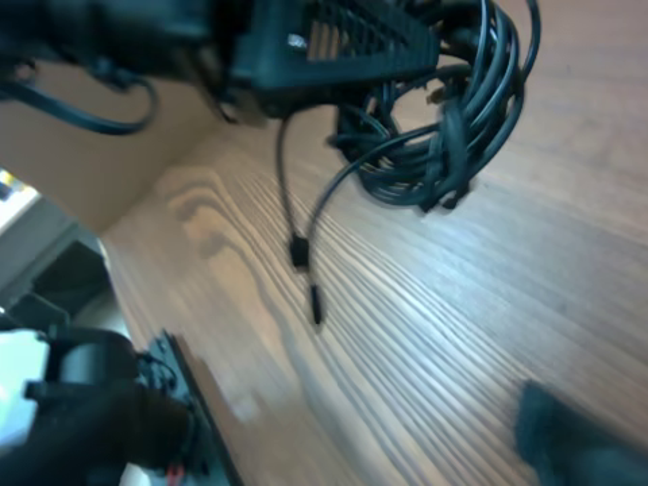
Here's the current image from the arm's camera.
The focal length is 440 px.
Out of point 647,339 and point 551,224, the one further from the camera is point 551,224.
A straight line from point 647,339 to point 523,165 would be 19.0cm long.
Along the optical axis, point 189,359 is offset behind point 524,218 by 12.3cm.
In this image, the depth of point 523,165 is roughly 40.8cm.
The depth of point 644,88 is 38.5cm.
